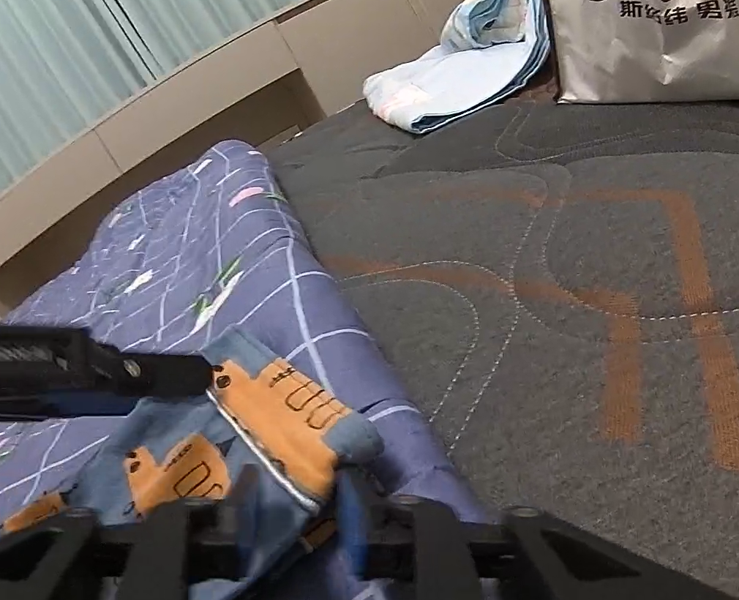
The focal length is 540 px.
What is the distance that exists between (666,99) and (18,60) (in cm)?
233.1

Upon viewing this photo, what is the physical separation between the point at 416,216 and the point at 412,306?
148 mm

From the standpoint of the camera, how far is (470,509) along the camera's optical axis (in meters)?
0.152

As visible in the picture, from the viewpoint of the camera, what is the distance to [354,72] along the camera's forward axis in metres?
1.731

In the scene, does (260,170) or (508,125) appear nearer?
(508,125)

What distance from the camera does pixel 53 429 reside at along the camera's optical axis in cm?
34.5

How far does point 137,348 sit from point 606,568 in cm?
40.7

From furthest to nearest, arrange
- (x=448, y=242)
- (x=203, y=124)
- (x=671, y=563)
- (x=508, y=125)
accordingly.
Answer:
(x=203, y=124) > (x=508, y=125) > (x=448, y=242) > (x=671, y=563)

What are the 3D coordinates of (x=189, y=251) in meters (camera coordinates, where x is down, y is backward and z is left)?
(-0.057, -0.585, 0.199)

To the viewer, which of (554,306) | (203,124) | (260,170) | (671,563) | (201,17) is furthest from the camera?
(201,17)

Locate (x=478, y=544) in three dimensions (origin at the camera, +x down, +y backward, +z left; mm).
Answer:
(39, -81, -19)

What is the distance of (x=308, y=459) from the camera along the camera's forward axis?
0.156 meters

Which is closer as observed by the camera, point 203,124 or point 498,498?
point 498,498

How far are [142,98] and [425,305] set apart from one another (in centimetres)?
161.5

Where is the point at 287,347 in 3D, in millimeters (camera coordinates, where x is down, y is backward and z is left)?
(23, -254, 38)

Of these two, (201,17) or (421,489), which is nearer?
(421,489)

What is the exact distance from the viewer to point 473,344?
0.919 ft

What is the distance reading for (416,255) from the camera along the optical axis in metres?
0.402

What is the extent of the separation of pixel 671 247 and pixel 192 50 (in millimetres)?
2143

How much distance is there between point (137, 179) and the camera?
1748mm

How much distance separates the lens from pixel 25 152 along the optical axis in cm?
191.6

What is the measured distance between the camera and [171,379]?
194 mm

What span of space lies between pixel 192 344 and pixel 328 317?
0.127m
